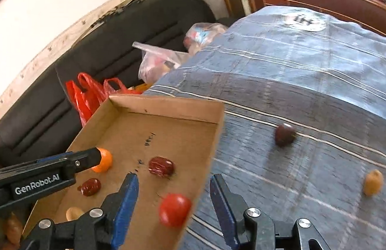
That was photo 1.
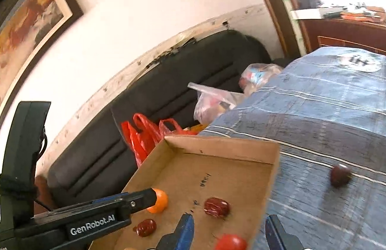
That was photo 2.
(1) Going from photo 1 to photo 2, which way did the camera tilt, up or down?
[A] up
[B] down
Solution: [A] up
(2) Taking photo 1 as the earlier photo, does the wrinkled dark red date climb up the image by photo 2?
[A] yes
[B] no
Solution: [B] no
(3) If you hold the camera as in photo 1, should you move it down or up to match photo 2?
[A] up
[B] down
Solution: [A] up
